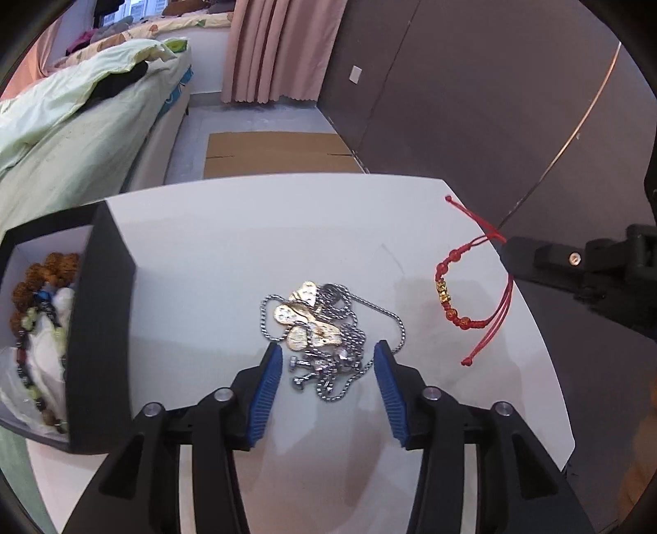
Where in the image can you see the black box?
(103,321)

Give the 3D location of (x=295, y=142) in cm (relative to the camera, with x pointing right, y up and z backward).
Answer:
(-15.9, 66.1, -106.8)

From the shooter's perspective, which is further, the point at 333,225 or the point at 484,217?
the point at 484,217

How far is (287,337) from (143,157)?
2.022ft

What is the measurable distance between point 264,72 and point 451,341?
1.539m

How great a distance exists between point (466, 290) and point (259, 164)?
37.80 inches

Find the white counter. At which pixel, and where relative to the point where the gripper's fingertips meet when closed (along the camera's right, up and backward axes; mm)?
[214, 247], offset (-77, 58, -26)

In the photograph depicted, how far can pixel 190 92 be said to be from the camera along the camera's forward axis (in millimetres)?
1041

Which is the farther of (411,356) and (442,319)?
(442,319)

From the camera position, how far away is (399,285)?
177mm

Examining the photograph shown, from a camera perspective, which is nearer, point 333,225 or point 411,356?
point 411,356

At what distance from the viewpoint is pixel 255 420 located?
68 millimetres

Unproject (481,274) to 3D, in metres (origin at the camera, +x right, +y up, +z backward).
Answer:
(0.145, 0.007, -0.208)

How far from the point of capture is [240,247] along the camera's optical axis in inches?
6.37

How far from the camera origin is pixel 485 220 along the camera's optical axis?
56.3 cm

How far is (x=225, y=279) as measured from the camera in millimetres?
147

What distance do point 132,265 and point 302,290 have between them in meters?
0.114

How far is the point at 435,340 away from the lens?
0.160 metres

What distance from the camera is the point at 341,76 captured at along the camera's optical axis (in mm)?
1048
